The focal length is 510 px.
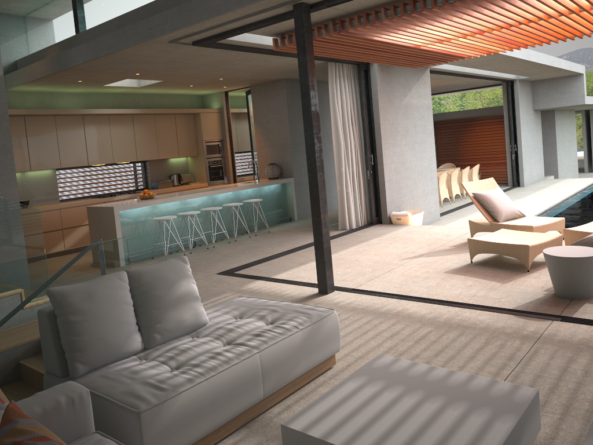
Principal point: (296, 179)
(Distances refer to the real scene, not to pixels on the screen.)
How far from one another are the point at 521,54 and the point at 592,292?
7566mm

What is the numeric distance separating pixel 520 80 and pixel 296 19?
496 inches

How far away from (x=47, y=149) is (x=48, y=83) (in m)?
1.25

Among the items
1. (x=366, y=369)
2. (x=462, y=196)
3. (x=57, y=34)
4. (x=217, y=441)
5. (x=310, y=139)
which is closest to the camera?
(x=217, y=441)

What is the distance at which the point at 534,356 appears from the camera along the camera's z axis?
3.41 metres

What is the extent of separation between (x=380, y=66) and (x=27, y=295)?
289 inches

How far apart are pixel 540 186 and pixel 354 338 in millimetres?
13273

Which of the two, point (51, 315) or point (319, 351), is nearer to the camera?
point (51, 315)

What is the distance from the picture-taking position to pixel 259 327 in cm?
333

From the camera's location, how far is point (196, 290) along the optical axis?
344cm

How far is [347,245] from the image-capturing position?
775 centimetres

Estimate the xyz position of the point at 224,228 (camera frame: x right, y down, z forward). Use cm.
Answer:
(-128, 86, 912)

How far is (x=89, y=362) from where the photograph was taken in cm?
281

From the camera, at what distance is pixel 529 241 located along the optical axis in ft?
18.7

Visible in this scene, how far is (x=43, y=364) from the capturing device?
335 centimetres

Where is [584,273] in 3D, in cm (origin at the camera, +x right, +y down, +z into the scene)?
(249, 81, 442)

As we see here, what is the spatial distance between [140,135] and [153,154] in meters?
0.48

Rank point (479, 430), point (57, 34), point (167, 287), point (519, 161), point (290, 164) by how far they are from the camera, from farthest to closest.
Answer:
point (519, 161) → point (290, 164) → point (57, 34) → point (167, 287) → point (479, 430)

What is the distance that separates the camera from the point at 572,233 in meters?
6.01

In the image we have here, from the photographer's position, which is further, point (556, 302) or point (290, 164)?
point (290, 164)

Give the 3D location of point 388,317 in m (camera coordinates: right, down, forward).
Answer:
(0.80, 1.19, 4.42)

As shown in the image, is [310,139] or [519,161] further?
[519,161]

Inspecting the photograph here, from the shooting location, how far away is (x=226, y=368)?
2737 mm
